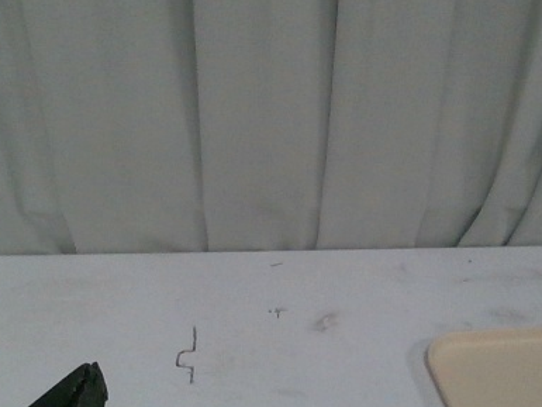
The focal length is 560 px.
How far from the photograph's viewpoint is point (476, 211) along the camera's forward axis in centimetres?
60.9

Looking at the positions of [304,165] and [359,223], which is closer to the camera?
[304,165]

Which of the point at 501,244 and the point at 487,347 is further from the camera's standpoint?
the point at 501,244

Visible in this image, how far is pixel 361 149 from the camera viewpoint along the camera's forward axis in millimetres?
545

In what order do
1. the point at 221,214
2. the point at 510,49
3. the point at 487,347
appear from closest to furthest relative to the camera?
1. the point at 487,347
2. the point at 510,49
3. the point at 221,214

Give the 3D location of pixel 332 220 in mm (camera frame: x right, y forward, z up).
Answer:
(65, 594, -19)

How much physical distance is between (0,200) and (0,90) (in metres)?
0.116

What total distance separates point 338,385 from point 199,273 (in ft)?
0.671

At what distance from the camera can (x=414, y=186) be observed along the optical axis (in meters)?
0.574

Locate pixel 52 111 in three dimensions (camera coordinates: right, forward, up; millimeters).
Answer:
(-194, 508, 81)

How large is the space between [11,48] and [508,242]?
1.778ft

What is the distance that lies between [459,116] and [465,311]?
0.186m

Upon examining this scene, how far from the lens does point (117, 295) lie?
1.798 feet

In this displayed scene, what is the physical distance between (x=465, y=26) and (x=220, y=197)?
0.275 m

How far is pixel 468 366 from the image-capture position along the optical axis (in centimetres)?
45.7

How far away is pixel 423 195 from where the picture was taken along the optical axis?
1.908ft

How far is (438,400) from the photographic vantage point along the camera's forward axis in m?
0.424

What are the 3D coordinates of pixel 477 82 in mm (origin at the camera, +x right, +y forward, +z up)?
(191, 527, 111)

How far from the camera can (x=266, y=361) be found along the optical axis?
46.5 cm

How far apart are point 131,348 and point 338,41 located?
316 mm

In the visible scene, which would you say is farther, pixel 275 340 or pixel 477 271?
pixel 477 271

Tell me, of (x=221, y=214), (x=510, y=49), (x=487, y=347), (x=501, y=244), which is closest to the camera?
(x=487, y=347)

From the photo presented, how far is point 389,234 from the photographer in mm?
610
